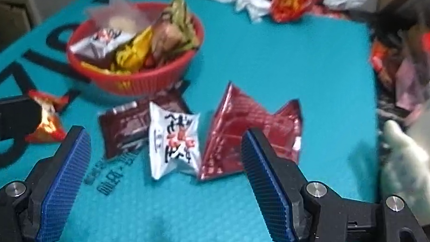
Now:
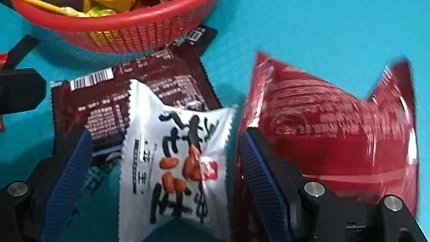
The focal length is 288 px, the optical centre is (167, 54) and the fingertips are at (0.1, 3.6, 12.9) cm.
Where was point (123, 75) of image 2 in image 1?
[142, 104]
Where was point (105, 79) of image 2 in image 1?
[132, 107]
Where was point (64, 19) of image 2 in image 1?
[103, 77]
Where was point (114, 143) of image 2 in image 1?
[141, 136]
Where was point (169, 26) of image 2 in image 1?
[162, 79]
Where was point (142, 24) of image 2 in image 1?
[146, 78]
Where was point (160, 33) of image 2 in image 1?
[157, 83]
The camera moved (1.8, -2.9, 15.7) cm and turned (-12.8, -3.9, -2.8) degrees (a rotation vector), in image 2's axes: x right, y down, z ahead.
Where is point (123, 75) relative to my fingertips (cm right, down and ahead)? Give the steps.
Same point in image 1: (142, 104)
Lens distortion: small
Corrected for the turn = (142, 104) rotated by (12.8, 3.9, 2.8) degrees = (161, 38)
Parallax in x = 161 - 123 = 38 px
Pixels from centre = 161 - 167 = -6 px
Depth = (focal length * move right - pixels from centre * move ahead) / parallax = (288 * 1.8 - (-6) * 15.7) / 38 = (518.4 - (-94.2)) / 38 = 612.6 / 38 = 16.1 cm
Right of the camera = (x - centre x) * depth / focal length = (123 - 167) * 16.1 / 288 = -2.5 cm
Down from the camera = (y - centre y) * depth / focal length = (75 - 54) * 16.1 / 288 = 1.2 cm
From the fingertips = (right, down, depth) - fingertips = (-2.5, 1.2, 16.1) - (0.1, 3.6, 12.9) = (-2.6, -2.4, 3.2) cm
Is that point where the fingertips would close? no
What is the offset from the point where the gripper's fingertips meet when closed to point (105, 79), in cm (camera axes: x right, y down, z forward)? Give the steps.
Same point in image 1: (132, 107)
Lens distortion: small
Corrected for the turn = (132, 107) rotated by (12.8, 3.9, 2.8) degrees = (151, 41)
Parallax in x = 151 - 105 = 46 px
Pixels from centre = 151 - 167 = -16 px
Depth = (focal length * move right - pixels from centre * move ahead) / parallax = (288 * 1.8 - (-16) * 15.7) / 46 = (518.4 - (-251.2)) / 46 = 769.6 / 46 = 16.7 cm
Right of the camera = (x - centre x) * depth / focal length = (105 - 167) * 16.7 / 288 = -3.6 cm
Down from the camera = (y - centre y) * depth / focal length = (79 - 54) * 16.7 / 288 = 1.4 cm
From the fingertips = (right, down, depth) - fingertips = (-3.6, 1.4, 16.7) - (0.1, 3.6, 12.9) = (-3.7, -2.2, 3.8) cm
Is that point where the fingertips would close? no
